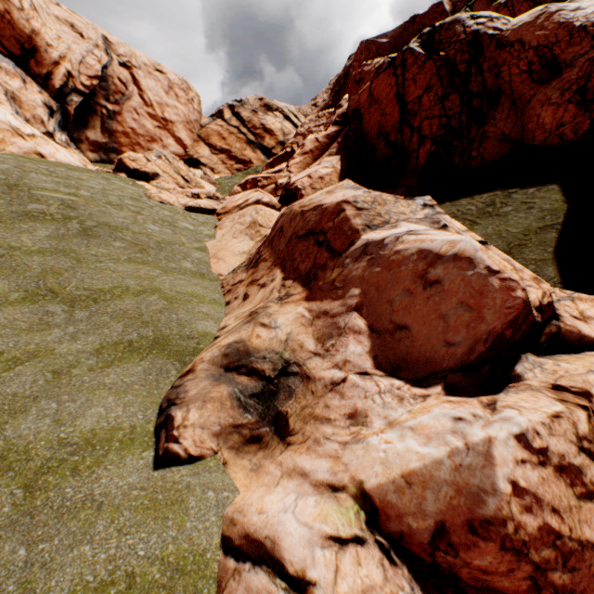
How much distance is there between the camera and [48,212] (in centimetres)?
1467

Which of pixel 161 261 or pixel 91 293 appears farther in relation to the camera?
pixel 161 261

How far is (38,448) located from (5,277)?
7.68m

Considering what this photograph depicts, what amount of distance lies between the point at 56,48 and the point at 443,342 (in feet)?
142

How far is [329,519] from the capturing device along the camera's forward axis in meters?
5.23

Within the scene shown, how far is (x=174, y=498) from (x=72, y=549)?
1.67 metres

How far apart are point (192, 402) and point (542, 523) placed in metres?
7.04

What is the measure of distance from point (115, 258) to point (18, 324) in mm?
5140

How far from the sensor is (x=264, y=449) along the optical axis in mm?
7301

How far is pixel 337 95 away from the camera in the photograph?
181ft

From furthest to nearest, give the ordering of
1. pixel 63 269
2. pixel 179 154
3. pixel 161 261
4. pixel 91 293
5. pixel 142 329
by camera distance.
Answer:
pixel 179 154
pixel 161 261
pixel 63 269
pixel 91 293
pixel 142 329

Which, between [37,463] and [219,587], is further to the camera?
[37,463]

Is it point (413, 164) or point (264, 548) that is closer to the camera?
point (264, 548)

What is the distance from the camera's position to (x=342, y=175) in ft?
83.4

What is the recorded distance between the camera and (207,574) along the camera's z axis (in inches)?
206

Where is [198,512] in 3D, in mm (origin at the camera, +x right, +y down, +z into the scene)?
(-1983, 4328, 5957)

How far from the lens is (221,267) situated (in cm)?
1655

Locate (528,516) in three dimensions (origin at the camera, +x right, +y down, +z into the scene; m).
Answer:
(3.61, 3.42, 4.62)

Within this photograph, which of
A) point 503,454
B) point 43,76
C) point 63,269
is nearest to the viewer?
point 503,454

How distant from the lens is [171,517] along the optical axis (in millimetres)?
5746

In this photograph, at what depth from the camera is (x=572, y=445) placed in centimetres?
524

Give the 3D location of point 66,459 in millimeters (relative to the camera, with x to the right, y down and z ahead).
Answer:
(-4869, 3438, 6270)

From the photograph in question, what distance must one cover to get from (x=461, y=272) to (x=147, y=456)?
839cm
